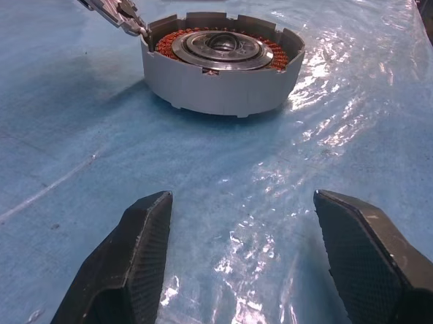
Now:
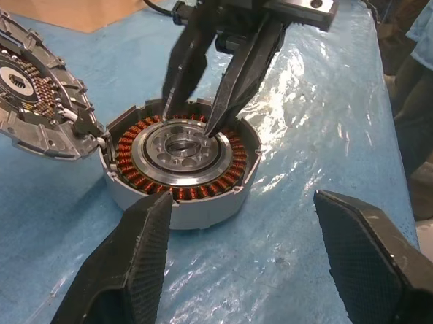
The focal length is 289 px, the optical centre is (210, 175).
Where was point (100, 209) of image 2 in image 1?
[140, 102]
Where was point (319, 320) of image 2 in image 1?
[371, 199]
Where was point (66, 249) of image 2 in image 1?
[106, 127]
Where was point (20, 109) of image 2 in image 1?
out of view
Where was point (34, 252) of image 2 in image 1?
[76, 127]
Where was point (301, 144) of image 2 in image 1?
[342, 74]
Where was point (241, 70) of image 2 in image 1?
out of view
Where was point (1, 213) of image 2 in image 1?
[46, 99]
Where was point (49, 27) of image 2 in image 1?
out of view
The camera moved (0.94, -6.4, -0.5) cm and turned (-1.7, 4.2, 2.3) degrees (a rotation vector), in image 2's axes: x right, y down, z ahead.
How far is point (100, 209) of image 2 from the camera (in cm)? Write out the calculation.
Same point in image 1: (140, 102)
Lens distortion: small
Without the rotation = (140, 102) rotated by (1.7, -4.2, -2.3) degrees = (113, 95)
Parallax in y = 95 - 209 = -114 px
Pixels from centre = 95 - 175 = -80 px
Depth = (focal length * move down - pixels from centre * move ahead) / parallax = (289 * (-6.4) - (-80) * (-0.5)) / (-114) = (-1849.6 - 40) / (-114) = -1889.6 / (-114) = 16.6 cm
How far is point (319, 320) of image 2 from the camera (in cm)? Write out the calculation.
Same point in image 1: (371, 199)
Lens distortion: small
Without the rotation = (371, 199) rotated by (1.7, -4.2, -2.3) degrees = (345, 184)
Parallax in y = 184 - 320 = -136 px
Pixels from centre = 184 - 175 = 9 px
Depth = (focal length * move down - pixels from centre * move ahead) / parallax = (289 * (-6.4) - 9 * (-0.5)) / (-136) = (-1849.6 - (-4.5)) / (-136) = -1845.1 / (-136) = 13.6 cm
